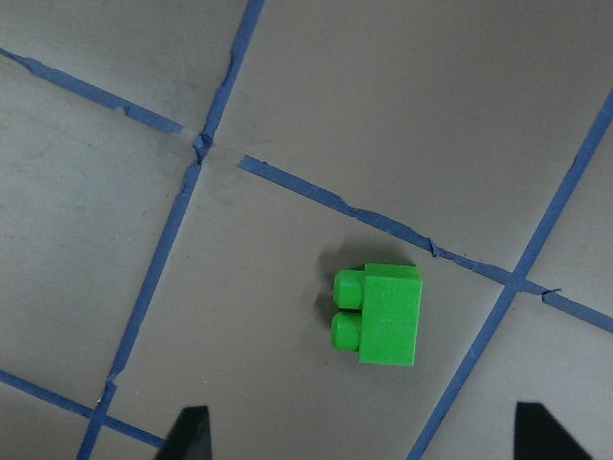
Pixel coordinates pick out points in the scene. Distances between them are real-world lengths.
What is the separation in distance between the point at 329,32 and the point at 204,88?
90 mm

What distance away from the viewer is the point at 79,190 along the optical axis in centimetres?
36.3

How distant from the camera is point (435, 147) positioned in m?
0.331

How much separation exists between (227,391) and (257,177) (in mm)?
169

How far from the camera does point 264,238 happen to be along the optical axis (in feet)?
1.171

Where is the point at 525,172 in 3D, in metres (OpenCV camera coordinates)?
(0.146, -0.038, 0.330)

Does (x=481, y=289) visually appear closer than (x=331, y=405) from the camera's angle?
Yes

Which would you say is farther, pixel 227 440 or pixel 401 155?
pixel 227 440

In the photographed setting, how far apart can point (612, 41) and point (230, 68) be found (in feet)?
0.797

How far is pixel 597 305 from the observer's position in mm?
345

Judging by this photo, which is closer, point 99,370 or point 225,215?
point 225,215

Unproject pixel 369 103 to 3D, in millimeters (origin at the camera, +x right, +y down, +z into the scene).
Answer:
(41, -83, 330)

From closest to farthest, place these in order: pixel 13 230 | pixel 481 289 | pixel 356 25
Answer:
pixel 356 25 < pixel 481 289 < pixel 13 230

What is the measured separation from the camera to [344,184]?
34.3cm

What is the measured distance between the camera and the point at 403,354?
1.077 feet

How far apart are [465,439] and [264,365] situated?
0.164 metres

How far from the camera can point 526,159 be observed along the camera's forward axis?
32.8 centimetres

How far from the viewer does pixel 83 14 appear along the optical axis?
0.335 meters

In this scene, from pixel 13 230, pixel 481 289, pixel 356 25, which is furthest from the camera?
pixel 13 230

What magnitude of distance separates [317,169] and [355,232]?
0.051 metres

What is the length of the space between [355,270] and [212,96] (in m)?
0.152

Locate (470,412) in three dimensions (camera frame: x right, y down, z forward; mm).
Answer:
(124, 138, 372)

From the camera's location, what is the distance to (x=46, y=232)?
14.67 inches
